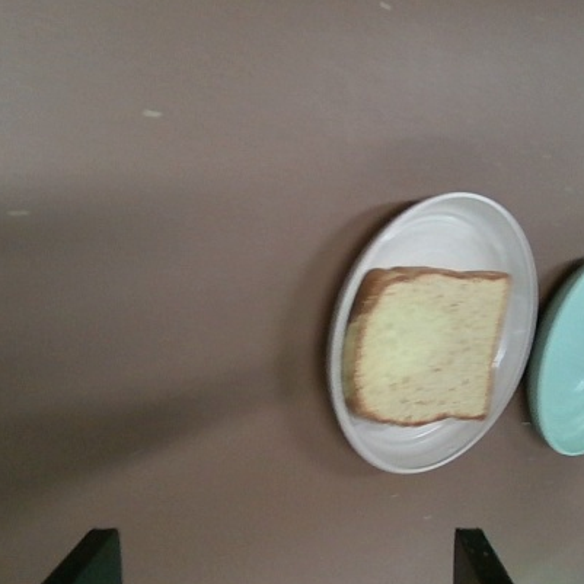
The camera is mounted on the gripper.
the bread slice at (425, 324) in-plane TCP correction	Right: 3.0 inches and up: 1.8 inches
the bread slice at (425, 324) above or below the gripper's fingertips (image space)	Above
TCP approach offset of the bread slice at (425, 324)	8.2 inches
